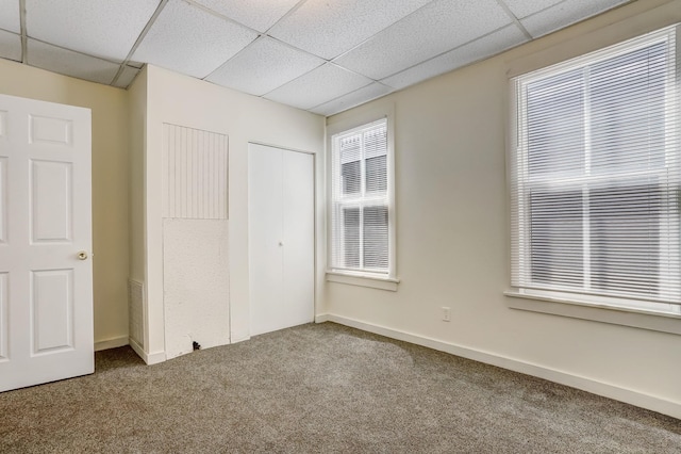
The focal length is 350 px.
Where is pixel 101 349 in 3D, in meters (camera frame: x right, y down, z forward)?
(-2.28, 1.16, 3.37)

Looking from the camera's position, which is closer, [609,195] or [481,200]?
[609,195]

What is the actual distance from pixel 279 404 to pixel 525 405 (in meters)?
1.58

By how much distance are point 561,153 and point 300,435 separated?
2.57 meters

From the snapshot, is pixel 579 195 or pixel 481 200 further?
pixel 481 200

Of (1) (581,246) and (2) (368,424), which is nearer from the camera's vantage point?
(2) (368,424)

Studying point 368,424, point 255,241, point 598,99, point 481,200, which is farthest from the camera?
point 255,241

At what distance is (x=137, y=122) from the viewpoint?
3.27 meters

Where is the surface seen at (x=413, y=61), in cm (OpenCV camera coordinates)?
(62, -141, 301)

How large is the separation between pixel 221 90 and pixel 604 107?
323 centimetres

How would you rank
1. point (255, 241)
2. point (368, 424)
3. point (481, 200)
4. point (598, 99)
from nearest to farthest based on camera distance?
1. point (368, 424)
2. point (598, 99)
3. point (481, 200)
4. point (255, 241)

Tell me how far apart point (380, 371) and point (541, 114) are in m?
2.35

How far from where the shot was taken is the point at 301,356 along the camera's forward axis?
10.3 ft

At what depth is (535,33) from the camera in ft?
8.59

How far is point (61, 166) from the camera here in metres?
2.73

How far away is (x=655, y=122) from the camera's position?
2.20 m

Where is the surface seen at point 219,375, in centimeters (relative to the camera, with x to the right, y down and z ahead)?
(-94, 116, 275)

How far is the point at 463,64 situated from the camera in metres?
3.07

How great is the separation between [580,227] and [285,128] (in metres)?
3.02

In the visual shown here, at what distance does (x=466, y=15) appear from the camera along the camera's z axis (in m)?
2.38

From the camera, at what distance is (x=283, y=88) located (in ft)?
11.8

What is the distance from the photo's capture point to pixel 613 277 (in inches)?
93.5

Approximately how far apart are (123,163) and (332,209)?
7.45ft
